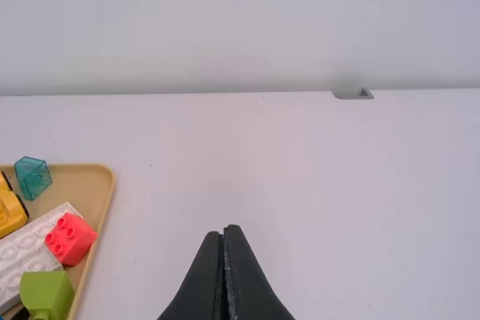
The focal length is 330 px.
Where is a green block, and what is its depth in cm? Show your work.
Pixel: (47, 296)
Endpoints: (22, 302), (73, 296)
Span in the image = sqrt((73 - 22)^2 + (302 - 296)^2) = 51 px
True span ≈ 3.9 cm
Distance = focal length * true span / span in the image = 330 * 3.9 / 51 = 25.2 cm
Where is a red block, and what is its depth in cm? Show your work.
Pixel: (71, 238)
Endpoints: (54, 227), (87, 252)
Span in the image = sqrt((87 - 54)^2 + (252 - 227)^2) = 41 px
True span ≈ 3.7 cm
Distance = focal length * true span / span in the image = 330 * 3.7 / 41 = 29.8 cm
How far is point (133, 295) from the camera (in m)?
0.271
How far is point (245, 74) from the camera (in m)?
0.581
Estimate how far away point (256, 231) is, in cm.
32.6
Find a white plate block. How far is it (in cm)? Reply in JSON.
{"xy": [7, 269], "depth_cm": 26.8}
